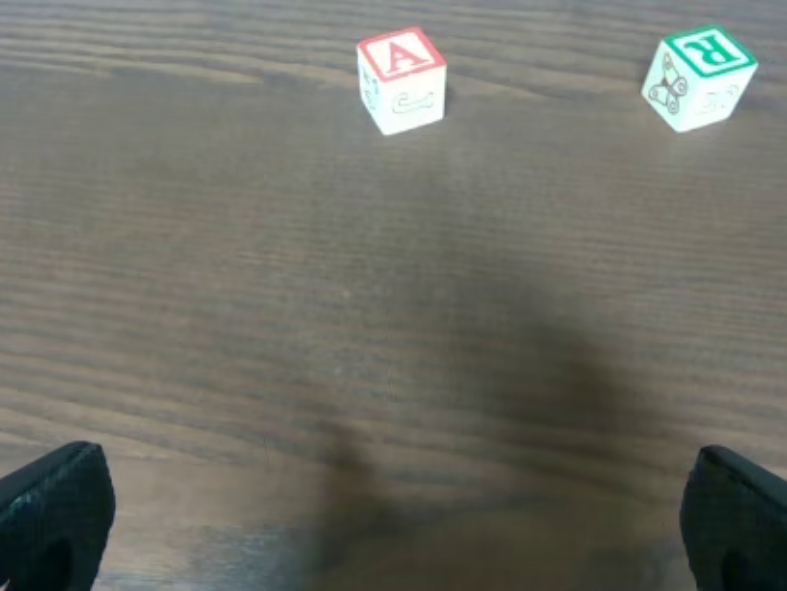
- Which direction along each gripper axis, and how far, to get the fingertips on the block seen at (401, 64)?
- 0.4 centimeters right, 3.0 centimeters up, 19.6 centimeters forward
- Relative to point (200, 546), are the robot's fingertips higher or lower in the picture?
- higher
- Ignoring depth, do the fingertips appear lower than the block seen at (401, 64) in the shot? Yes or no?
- yes
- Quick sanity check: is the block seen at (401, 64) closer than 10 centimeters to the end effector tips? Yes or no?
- no
